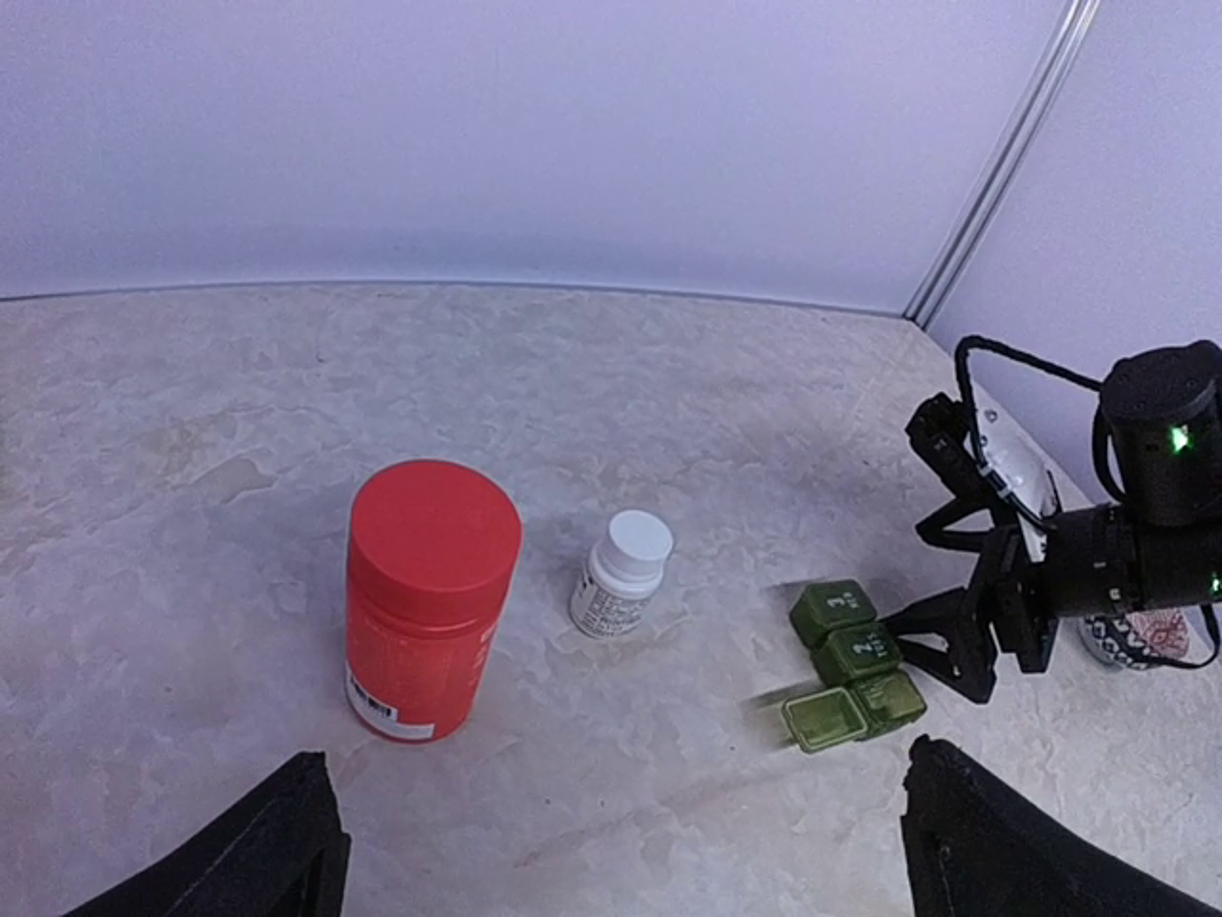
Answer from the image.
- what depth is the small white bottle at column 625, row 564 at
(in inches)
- I'd say 11 inches.
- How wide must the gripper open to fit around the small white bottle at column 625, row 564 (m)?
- 0.03 meters wide.
